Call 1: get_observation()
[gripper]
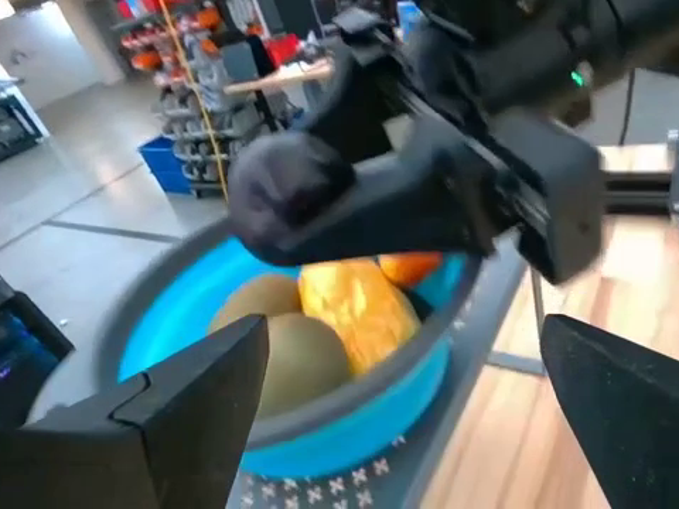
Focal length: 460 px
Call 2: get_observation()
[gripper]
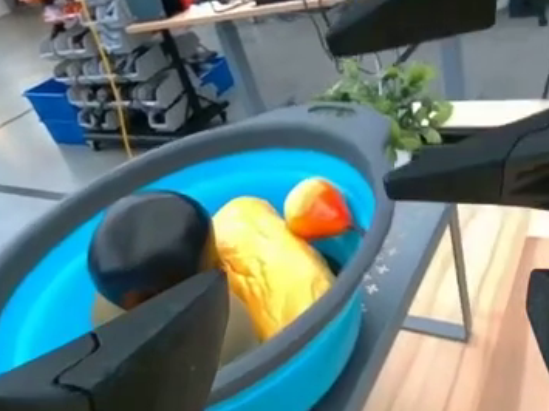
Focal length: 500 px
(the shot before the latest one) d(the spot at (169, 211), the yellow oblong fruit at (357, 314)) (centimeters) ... 345
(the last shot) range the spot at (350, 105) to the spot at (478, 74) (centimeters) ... 274
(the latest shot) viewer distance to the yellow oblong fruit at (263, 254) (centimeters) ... 24
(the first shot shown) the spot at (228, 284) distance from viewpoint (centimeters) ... 29
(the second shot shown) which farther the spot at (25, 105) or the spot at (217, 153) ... spot at (25, 105)
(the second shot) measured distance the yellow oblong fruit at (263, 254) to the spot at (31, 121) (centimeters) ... 459
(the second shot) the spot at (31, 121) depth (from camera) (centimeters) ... 434
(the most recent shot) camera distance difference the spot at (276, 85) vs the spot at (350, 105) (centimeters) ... 302
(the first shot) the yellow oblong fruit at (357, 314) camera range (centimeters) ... 22
